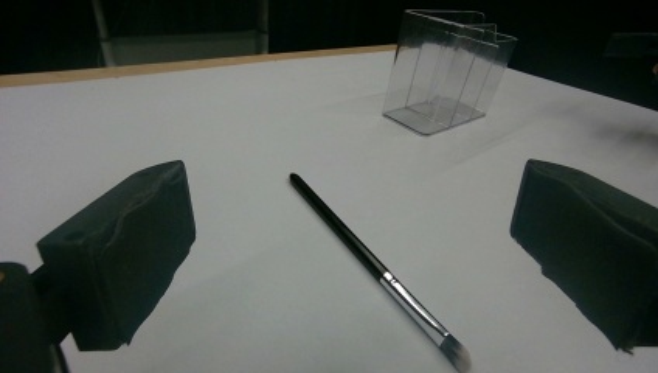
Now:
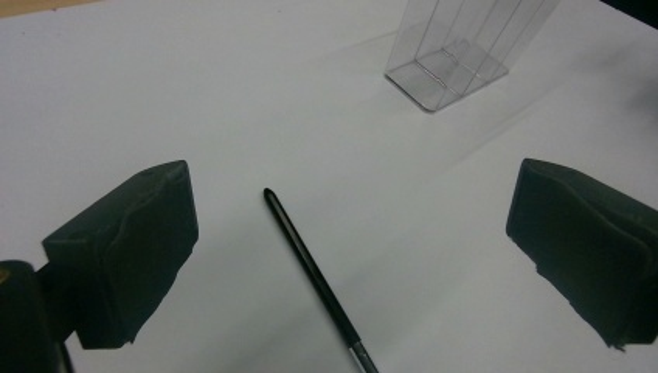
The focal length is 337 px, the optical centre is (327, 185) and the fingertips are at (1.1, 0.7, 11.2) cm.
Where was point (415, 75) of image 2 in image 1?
[408, 114]
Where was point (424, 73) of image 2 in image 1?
[415, 114]
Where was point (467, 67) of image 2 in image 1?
[448, 110]
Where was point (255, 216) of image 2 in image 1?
[283, 193]
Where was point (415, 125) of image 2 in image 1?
[413, 143]
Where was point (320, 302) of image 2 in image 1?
[346, 248]
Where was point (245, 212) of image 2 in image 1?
[274, 190]
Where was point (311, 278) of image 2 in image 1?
[337, 233]
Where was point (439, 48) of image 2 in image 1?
[425, 101]
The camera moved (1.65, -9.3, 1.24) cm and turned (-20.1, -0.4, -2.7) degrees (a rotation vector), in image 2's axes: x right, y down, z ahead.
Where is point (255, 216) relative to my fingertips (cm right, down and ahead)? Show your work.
Same point in image 1: (283, 193)
Lens distortion: small
Corrected for the turn = (283, 193) rotated by (20.1, 0.4, 2.7) degrees = (286, 69)
Shift in y = 69 - 216 = -147 px
Pixels from centre = 69 - 185 = -116 px
Depth = (focal length × move down - pixels from centre × move ahead) / shift = (337 × (-9.3) - (-116) × 1.24) / (-147) = (-3134.1 - (-143.84)) / (-147) = -2990.26 / (-147) = 20.3 cm
Right of the camera = (x - centre x) × depth / focal length = (255 - 327) × 20.3 / 337 = -4.3 cm
Down from the camera = (y - centre y) × depth / focal length = (216 - 185) × 20.3 / 337 = 1.9 cm
From the fingertips = (right, down, depth) - fingertips = (-4.3, 1.9, 20.3) - (1.1, 0.7, 11.2) = (-5.4, 1.2, 9.1) cm
Would closing now pinch that exact spot? no
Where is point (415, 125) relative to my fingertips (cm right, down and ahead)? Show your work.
Same point in image 1: (413, 143)
Lens distortion: small
Corrected for the turn = (413, 143) rotated by (20.1, 0.4, 2.7) degrees = (431, 17)
Shift in y = 17 - 125 = -108 px
Pixels from centre = 17 - 185 = -168 px
Depth = (focal length × move down - pixels from centre × move ahead) / shift = (337 × (-9.3) - (-168) × 1.24) / (-108) = (-3134.1 - (-208.32)) / (-108) = -2925.78 / (-108) = 27.1 cm
Right of the camera = (x - centre x) × depth / focal length = (415 - 327) × 27.1 / 337 = 7.1 cm
Down from the camera = (y - centre y) × depth / focal length = (125 - 185) × 27.1 / 337 = -4.8 cm
From the fingertips = (right, down, depth) - fingertips = (7.1, -4.8, 27.1) - (1.1, 0.7, 11.2) = (6.0, -5.5, 15.9) cm
Would closing now pinch that exact spot? no
